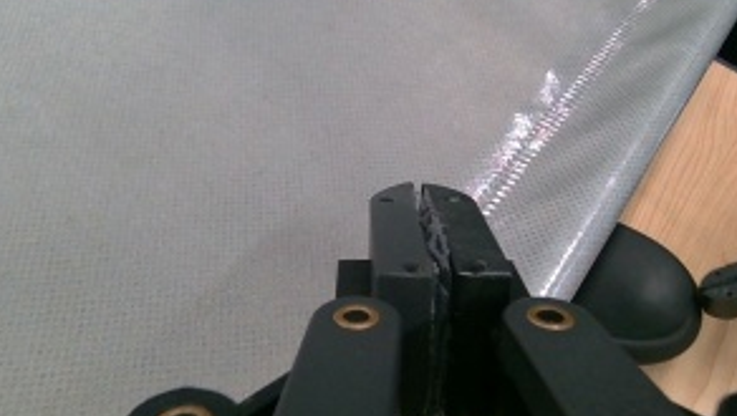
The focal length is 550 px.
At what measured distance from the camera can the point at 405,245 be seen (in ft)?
0.31

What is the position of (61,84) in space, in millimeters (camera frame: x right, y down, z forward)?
(-120, -49, 215)

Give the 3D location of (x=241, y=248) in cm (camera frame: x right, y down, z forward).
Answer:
(-4.5, 1.4, 19.3)

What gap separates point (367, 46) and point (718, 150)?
321 millimetres

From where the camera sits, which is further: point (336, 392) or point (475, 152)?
point (475, 152)

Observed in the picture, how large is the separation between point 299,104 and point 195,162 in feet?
0.16

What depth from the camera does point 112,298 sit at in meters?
0.18

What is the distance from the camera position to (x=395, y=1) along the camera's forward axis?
0.880 ft

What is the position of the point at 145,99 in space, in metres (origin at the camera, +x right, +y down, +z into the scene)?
(-0.089, -0.043, 0.218)

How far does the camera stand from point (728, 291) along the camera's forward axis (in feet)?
0.92

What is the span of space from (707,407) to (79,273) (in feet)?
1.07

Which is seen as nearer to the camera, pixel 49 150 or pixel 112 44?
pixel 49 150

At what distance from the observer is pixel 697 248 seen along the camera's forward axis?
1.205ft

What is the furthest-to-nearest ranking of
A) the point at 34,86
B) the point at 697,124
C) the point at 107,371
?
the point at 697,124 > the point at 34,86 > the point at 107,371

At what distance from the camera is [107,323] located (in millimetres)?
173

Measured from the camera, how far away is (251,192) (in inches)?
8.04

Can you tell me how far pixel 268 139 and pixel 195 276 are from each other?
62mm

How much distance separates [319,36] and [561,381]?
21.5 centimetres

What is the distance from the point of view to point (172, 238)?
190 mm

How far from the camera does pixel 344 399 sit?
2.40 inches

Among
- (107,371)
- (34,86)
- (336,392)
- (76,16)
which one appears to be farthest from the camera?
(76,16)

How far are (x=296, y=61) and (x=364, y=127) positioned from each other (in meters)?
0.04

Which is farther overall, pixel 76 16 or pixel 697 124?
pixel 697 124
